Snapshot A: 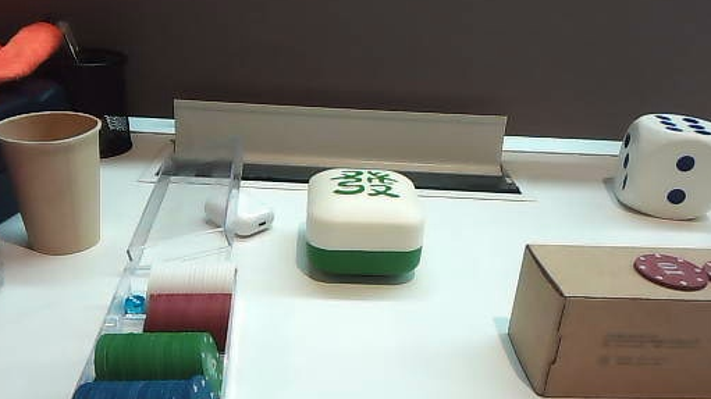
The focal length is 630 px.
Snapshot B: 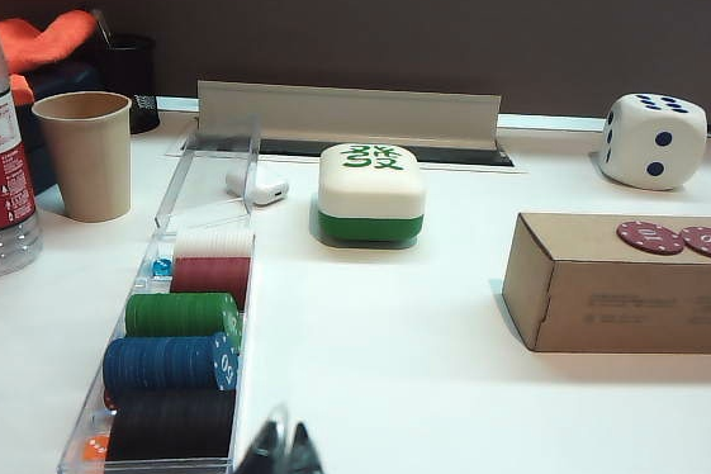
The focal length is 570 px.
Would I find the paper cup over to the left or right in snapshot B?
left
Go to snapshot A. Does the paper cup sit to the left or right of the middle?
left
